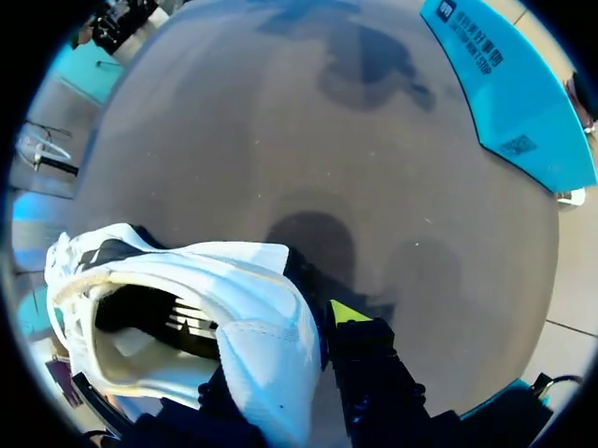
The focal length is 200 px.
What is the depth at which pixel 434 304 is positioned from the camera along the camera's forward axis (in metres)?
0.142

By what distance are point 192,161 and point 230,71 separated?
0.114 metres

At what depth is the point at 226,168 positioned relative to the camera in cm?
14.6

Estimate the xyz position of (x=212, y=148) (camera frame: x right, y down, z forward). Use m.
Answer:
(-0.087, -0.071, 0.146)

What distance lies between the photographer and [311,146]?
5.75 inches

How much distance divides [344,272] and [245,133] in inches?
5.51

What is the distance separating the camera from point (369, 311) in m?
0.142

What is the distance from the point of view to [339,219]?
0.144 metres

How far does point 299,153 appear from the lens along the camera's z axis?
0.146m

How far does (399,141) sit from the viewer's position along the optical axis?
14.6 cm

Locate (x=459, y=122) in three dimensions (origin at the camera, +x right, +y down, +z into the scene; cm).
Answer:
(16.3, -11.8, 14.8)

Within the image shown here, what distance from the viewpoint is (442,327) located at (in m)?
0.142

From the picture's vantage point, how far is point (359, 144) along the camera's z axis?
0.480ft

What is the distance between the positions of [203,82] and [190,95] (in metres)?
0.021

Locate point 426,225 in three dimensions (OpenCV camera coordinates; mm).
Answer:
(95, -3, 144)

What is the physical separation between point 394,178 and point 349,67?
5.09 inches

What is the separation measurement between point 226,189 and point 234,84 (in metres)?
0.116

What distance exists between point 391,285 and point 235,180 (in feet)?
0.490
